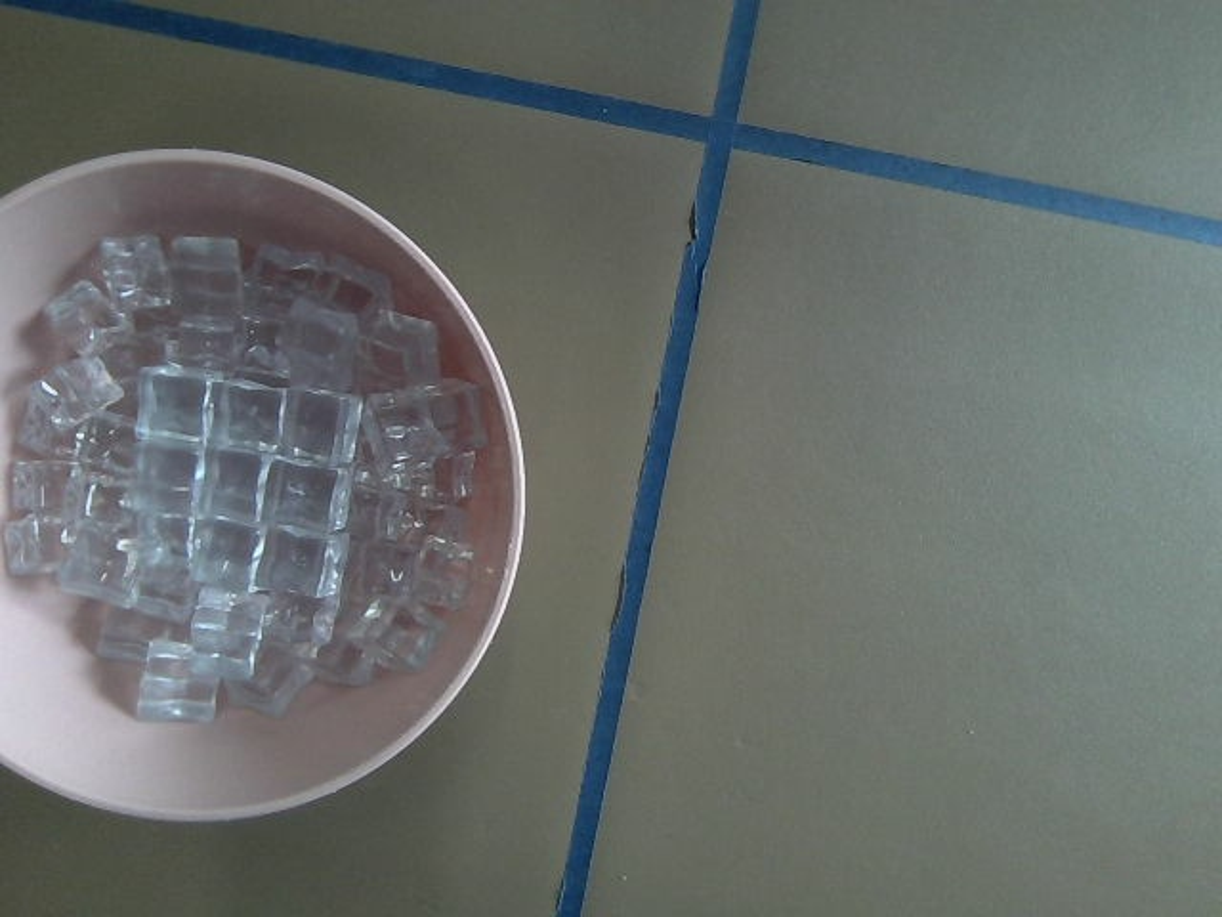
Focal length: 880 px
(1) Should the ice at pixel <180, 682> be slid right or left to be centred horizontally, assuming the camera doesn't move?
Solution: right
(2) If the fingers spread to 3.9 centimeters, is the ice too wide for them? Reply YES or NO.
Solution: NO
(3) which way should the pink bowl at pixel <69, 734> move sideways to be horizontally centered in the image? one word please.
Solution: right
